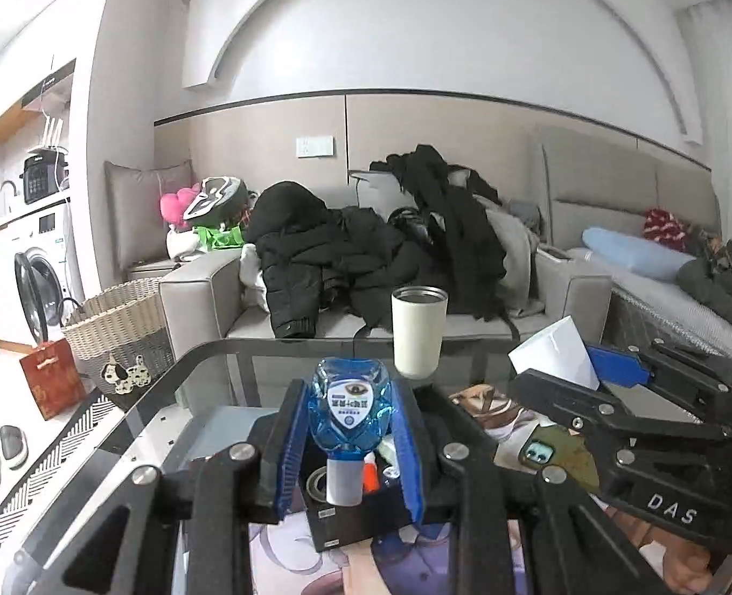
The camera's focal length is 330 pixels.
From the viewpoint of this photo, the white tumbler seen at (418,330) is 47.3 centimetres away.
Relative to the camera, the small blue bottle seen at (350,408) sits at a depth of 11.1 centimetres.
The black box seen at (353,516) lies at roughly 21.2 centimetres from the camera.
Looking at point (110,262) and point (455,79), what sits nearer the lens is point (110,262).
Point (473,104) is at a depth of 133.9 centimetres.
The estimated depth of point (606,220) from the camera is 128.8 centimetres.
The estimated depth of point (368,331) from the camera is 88.1 centimetres.
Between point (608,165) and point (581,447), the one that comes first in depth is point (581,447).
